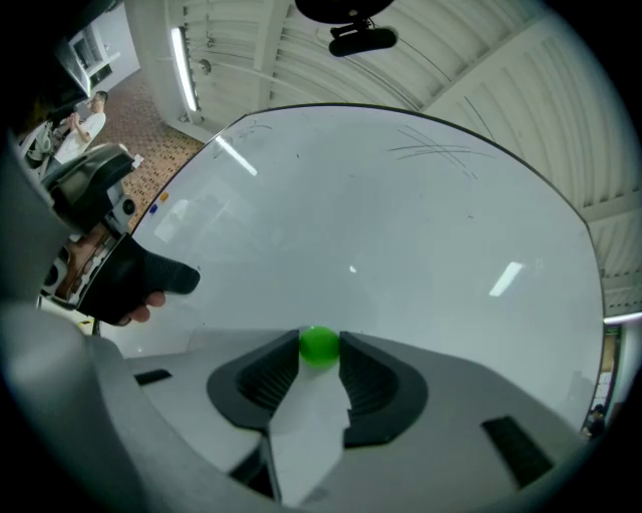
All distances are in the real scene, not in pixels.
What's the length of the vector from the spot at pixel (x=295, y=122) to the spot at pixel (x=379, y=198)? 328 mm
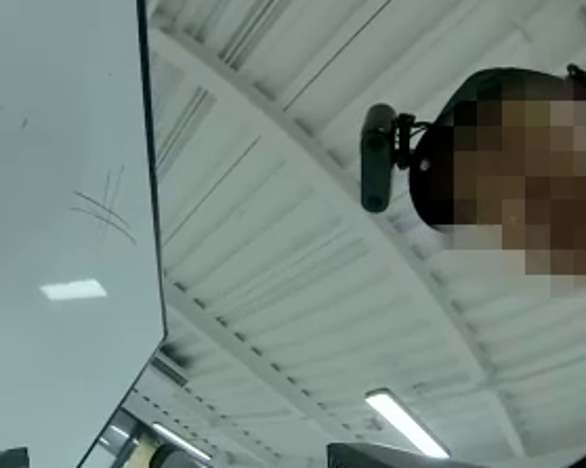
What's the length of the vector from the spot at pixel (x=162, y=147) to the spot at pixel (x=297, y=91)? 1002 mm
